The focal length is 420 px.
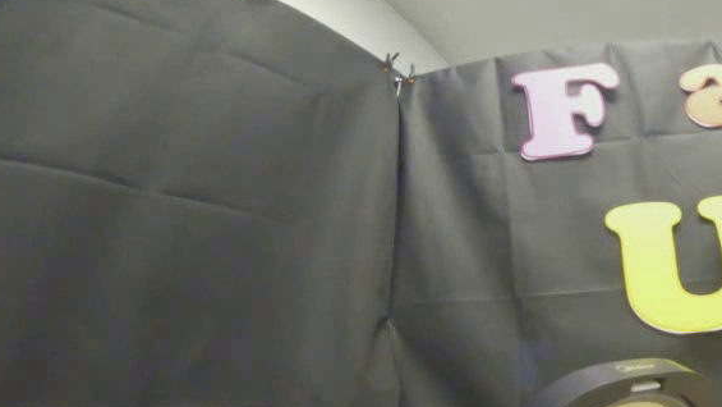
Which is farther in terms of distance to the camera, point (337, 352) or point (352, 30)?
point (352, 30)

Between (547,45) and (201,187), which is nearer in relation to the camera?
(201,187)

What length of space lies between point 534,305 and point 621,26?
2745 mm

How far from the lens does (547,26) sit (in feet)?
8.57

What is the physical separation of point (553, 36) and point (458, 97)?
2.14 metres

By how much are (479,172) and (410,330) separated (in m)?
0.50

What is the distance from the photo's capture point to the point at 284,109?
3.268 ft

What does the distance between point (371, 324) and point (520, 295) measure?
366 millimetres

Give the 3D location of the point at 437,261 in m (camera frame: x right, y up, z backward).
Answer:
(0.189, -0.163, -0.984)

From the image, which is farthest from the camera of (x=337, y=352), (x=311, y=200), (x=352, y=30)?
(x=352, y=30)

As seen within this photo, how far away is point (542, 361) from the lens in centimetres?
73.2

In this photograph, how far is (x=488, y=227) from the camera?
957 millimetres

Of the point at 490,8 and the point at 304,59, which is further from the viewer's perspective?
the point at 490,8

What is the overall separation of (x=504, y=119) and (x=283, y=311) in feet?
2.68

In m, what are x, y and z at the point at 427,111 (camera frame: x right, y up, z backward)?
(0.197, 0.339, -1.283)

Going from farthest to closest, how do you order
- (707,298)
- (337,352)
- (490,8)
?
(490,8) → (337,352) → (707,298)

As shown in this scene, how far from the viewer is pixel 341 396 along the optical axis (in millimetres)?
793

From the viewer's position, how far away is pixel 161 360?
1.899 feet

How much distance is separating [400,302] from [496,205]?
368mm

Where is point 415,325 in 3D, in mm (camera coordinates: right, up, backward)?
(127, -334, -938)

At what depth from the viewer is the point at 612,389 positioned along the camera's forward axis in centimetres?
25.0

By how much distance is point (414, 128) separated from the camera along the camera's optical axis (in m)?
1.26

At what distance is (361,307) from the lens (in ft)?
3.09
